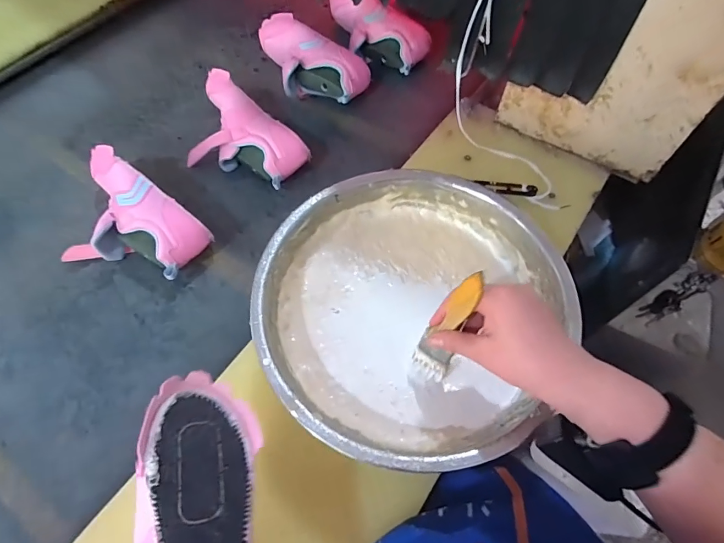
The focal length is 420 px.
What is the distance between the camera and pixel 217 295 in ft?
1.95

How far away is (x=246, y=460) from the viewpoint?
0.34 m

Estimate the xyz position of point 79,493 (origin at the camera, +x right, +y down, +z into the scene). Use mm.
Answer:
(-320, 252, 472)

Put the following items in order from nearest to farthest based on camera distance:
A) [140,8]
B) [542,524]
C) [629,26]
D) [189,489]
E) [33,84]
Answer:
1. [189,489]
2. [542,524]
3. [629,26]
4. [33,84]
5. [140,8]

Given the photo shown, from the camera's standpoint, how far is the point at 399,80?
32.79 inches

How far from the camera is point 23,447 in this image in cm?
49.7

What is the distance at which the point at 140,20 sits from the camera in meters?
0.91

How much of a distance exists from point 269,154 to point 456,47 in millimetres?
324

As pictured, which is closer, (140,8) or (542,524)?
(542,524)

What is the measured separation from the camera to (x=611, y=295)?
3.662 feet

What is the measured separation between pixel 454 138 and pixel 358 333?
38.5cm

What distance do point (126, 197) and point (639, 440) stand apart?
0.64m

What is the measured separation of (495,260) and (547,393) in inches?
9.39

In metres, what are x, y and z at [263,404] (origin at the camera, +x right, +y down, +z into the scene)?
(-0.112, 0.151, 0.472)

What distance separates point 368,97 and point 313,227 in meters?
0.42

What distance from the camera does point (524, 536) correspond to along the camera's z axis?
1.237ft

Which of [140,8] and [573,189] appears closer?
[573,189]

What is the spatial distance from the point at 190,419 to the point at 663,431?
35.4 cm

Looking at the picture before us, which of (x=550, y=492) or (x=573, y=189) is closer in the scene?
(x=550, y=492)

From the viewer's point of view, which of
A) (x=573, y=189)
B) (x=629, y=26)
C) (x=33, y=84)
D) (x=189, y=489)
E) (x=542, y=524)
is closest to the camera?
(x=189, y=489)

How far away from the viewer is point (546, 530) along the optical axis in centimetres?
39.6

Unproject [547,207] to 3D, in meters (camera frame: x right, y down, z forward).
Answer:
(0.273, -0.094, 0.612)

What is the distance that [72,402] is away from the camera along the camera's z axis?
0.52 meters
